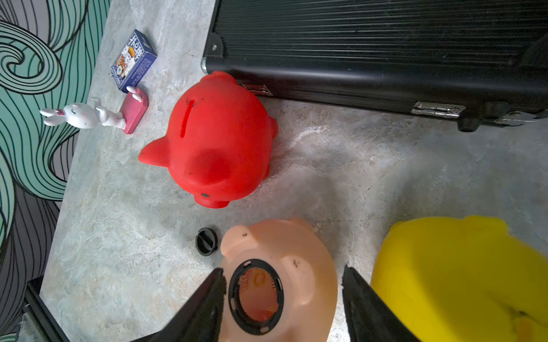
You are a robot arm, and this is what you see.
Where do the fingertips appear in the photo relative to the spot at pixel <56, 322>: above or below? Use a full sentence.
The fingertips appear above the spot at pixel <56, 322> in the photo.
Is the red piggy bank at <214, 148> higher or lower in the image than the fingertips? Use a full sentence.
The red piggy bank at <214, 148> is higher in the image.
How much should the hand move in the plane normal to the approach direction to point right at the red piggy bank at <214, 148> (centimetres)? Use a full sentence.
The alignment correction needed for the red piggy bank at <214, 148> in the tool frame is 5.5 centimetres left and 3.1 centimetres up.
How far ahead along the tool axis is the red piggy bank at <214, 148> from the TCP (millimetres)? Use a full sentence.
The forward distance from the fingertips along the approach axis to the red piggy bank at <214, 148> is 86 millimetres.
